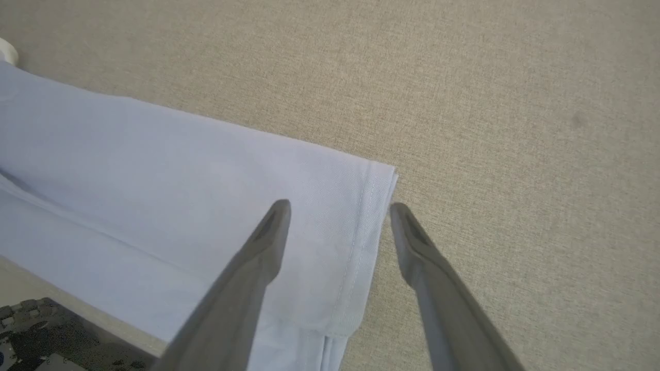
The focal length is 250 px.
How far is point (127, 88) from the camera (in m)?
0.220
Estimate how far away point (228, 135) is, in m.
0.202
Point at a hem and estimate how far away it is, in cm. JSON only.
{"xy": [361, 242], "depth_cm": 17.6}
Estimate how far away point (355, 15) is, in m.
0.230
